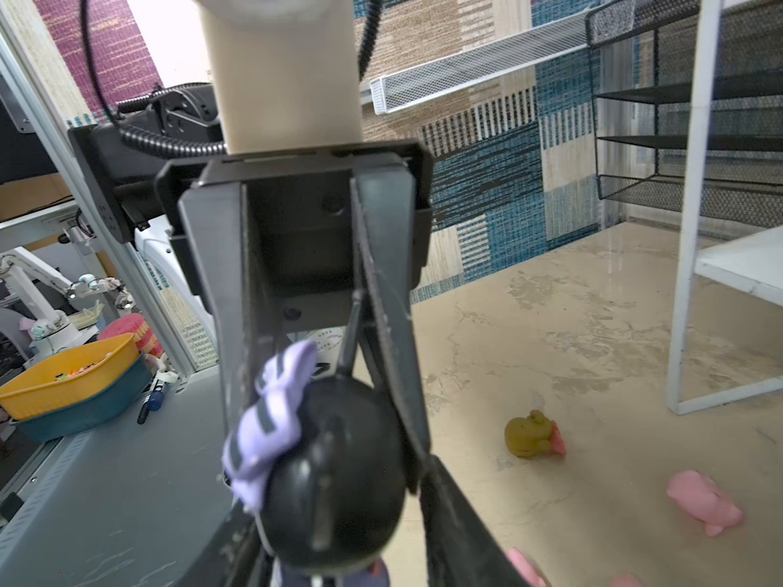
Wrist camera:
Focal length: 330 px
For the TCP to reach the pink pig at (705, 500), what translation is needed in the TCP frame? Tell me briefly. Go 26.1cm to the right, 15.0cm down and 8.6cm forward.
